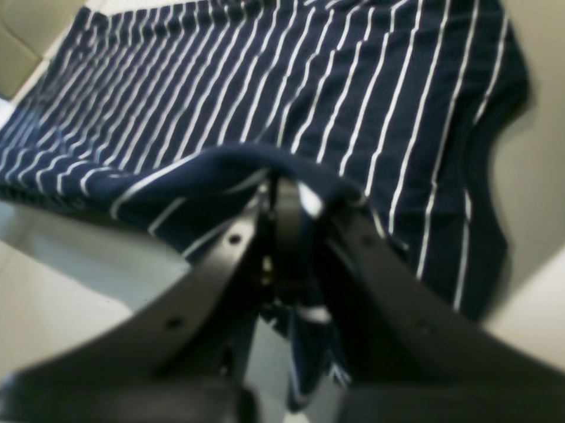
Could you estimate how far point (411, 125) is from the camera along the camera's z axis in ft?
0.936

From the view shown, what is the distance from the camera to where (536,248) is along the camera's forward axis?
215mm

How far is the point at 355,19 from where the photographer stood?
370 millimetres

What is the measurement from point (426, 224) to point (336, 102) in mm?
157

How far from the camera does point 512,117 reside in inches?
10.16

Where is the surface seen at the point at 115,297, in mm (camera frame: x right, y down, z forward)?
(-165, 86, 328)

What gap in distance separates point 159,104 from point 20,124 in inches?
11.26

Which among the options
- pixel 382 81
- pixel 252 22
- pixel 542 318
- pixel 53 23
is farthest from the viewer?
pixel 53 23

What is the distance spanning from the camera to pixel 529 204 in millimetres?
227

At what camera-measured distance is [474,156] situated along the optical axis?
254 millimetres

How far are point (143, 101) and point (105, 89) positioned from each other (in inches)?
3.57

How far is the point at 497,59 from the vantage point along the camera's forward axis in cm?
28.4

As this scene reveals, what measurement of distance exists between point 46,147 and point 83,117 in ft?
0.226

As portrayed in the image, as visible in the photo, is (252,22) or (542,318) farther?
(252,22)

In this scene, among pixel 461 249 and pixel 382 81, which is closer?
pixel 461 249

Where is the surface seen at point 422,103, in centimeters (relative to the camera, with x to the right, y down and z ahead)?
(12.9, -9.9, 29.1)

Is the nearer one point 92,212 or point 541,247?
point 541,247

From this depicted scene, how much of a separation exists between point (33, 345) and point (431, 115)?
0.454 meters

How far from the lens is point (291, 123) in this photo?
0.336 meters

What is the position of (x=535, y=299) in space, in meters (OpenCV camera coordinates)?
(0.167, 0.058, 0.203)

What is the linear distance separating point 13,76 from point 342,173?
2.124 feet

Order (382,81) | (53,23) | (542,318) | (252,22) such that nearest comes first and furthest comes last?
1. (542,318)
2. (382,81)
3. (252,22)
4. (53,23)

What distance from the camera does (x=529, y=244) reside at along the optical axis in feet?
0.712
